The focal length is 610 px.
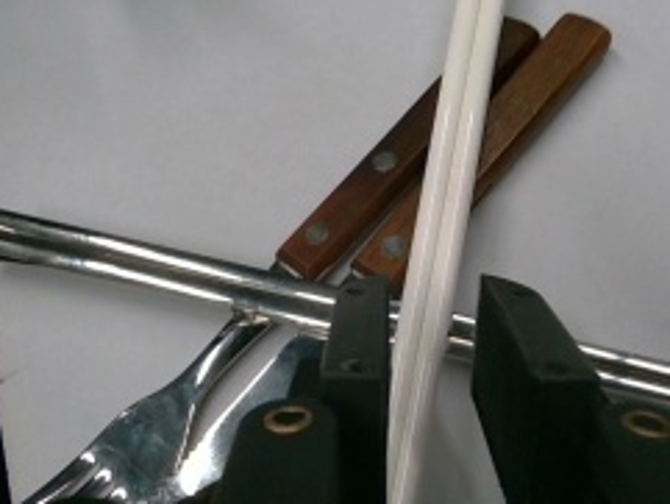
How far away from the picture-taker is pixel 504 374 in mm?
83

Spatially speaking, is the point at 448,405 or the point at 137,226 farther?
the point at 137,226

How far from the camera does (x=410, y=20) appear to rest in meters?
0.196

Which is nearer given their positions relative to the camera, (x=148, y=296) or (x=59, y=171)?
(x=148, y=296)

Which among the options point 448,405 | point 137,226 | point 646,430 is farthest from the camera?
point 137,226

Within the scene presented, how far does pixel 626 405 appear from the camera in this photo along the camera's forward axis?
0.224 ft

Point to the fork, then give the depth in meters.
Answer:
(151, 438), 0.143 meters

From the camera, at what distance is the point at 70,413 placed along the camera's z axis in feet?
0.508

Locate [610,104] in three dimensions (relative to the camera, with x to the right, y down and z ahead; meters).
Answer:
(0.076, -0.040, 0.163)

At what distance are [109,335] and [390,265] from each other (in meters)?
0.080

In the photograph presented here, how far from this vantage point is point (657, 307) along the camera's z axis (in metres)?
0.133

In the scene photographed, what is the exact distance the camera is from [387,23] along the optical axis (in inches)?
7.78

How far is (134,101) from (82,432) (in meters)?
0.110

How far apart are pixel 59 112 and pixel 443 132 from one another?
0.135 meters

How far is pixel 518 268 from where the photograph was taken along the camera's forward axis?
14.6cm

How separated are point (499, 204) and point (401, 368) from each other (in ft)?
0.195

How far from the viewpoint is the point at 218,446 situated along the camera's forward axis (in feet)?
0.454

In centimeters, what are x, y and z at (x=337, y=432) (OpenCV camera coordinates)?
(0.0, 2.0, 6.5)
